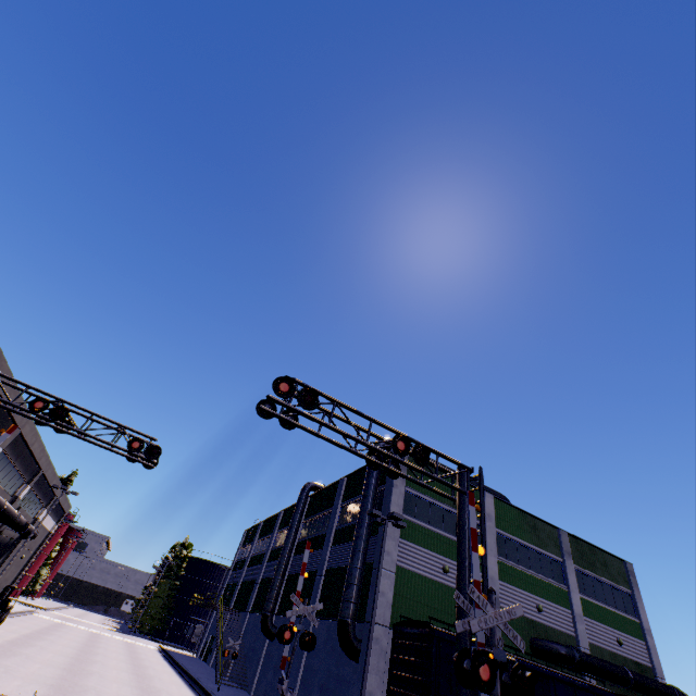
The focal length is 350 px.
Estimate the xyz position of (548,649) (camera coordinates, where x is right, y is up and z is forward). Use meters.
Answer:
(12.24, -18.41, 21.23)

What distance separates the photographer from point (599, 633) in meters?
25.0

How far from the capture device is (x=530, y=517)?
27688 millimetres

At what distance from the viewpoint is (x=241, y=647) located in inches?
1281

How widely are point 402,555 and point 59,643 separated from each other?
26369 mm

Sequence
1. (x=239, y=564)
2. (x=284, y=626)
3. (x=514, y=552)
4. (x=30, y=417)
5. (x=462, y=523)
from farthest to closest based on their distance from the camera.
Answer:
(x=239, y=564) > (x=514, y=552) > (x=284, y=626) > (x=30, y=417) > (x=462, y=523)

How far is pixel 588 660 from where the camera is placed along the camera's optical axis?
2144 cm

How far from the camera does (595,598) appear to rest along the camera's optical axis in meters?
26.5

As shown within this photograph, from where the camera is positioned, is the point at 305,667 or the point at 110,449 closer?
the point at 110,449

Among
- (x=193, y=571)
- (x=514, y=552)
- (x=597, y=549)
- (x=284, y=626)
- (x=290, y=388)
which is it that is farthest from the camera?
(x=193, y=571)

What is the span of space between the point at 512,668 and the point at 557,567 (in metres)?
23.8

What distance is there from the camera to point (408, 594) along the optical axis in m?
19.9

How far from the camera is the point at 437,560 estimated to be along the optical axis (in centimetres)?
2184

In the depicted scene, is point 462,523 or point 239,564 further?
point 239,564

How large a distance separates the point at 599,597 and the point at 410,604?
18229 mm

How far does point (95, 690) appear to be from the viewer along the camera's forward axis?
15789mm

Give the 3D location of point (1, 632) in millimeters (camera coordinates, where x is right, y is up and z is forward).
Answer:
(-22674, -18617, 22781)

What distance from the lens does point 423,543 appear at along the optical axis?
22.0 meters

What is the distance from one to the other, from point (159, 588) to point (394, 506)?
59.4 meters

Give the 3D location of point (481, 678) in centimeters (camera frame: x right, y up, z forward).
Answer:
(295, -731, 771)

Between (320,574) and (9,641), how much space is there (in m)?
18.8

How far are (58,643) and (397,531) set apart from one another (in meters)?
26.4
